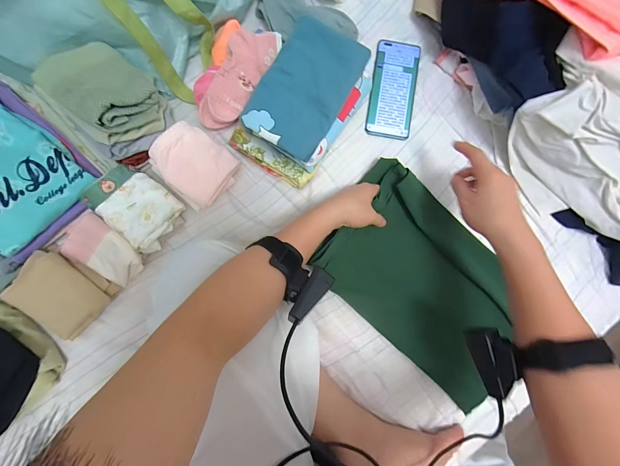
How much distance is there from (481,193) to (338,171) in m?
0.213

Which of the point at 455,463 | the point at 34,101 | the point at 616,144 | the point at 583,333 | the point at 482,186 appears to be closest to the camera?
the point at 583,333

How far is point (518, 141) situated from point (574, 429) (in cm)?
36.9

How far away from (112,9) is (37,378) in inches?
19.36

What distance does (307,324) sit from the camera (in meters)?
0.396

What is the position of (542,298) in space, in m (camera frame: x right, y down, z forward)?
(0.226, 0.064, 0.277)

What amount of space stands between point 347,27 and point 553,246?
0.495 m

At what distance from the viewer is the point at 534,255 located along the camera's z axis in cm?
29.4

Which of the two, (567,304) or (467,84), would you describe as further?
(467,84)

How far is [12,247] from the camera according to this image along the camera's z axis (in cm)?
37.5

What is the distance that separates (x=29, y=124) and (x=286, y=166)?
366 mm

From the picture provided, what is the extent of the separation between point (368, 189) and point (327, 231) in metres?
0.096

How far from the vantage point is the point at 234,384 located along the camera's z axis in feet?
1.080

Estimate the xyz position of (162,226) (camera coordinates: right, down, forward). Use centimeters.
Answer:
(-21.0, -1.0, 40.6)

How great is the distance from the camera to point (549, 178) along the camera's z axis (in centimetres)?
46.0

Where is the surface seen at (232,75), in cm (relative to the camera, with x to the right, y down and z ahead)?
(-11.2, -22.8, 41.4)

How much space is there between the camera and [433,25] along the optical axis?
0.482 metres

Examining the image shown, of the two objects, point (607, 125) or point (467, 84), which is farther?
point (467, 84)

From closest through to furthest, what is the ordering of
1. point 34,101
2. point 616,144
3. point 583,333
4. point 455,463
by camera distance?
point 583,333
point 616,144
point 34,101
point 455,463

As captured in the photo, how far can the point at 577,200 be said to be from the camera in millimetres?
454

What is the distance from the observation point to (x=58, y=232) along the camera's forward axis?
0.416m

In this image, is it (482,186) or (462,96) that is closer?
(482,186)

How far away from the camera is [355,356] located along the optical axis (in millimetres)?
462
